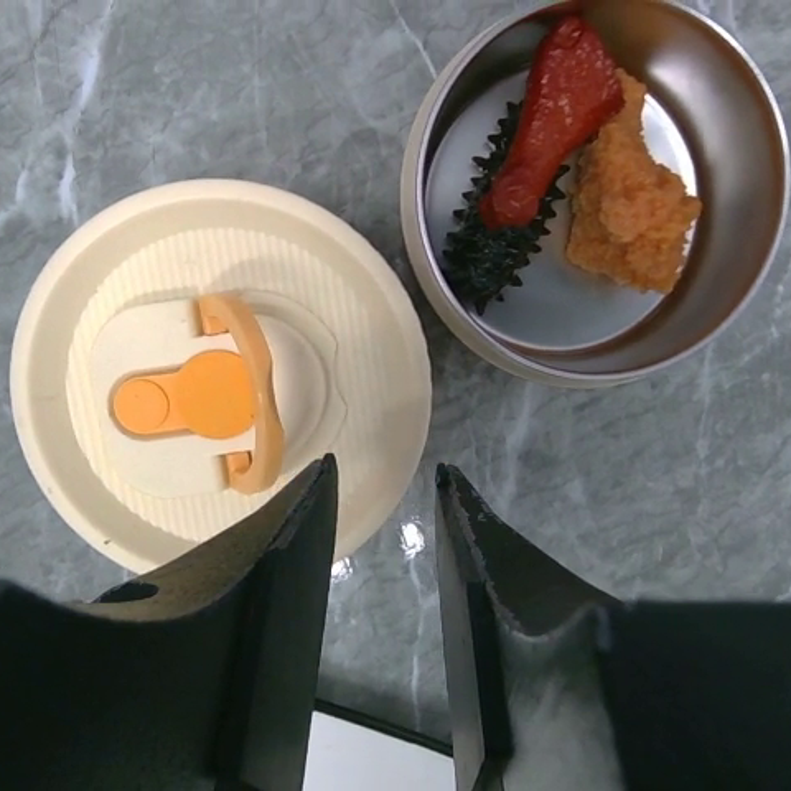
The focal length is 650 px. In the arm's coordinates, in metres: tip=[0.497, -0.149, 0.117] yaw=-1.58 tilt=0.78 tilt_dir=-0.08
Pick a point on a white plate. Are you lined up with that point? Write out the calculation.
White plate: pixel (185, 239)
Where the gripper would land, going straight down: (382, 448)
Offset right in the picture ~ -0.055 m
Offset up in the picture ~ 0.058 m
Picture right, in the arm's axes = (cos(yaw), sin(yaw)) = (cos(-1.58), sin(-1.58)) = (-0.009, -1.000)
Picture up, in the arm's axes = (-sin(yaw), cos(yaw)) = (1.000, -0.009)
Move = offset right * picture right + offset up * picture up = -0.055 * (-0.009, -1.000) + 0.058 * (1.000, -0.009) = (0.058, 0.054) m
Goal = tip + move = (0.497, -0.149) + (0.058, 0.054) = (0.555, -0.095) m
Distance to move = sqrt(0.058**2 + 0.054**2) = 0.079 m
Lined up (within 0.02 m)? 0.079 >= 0.02, so no
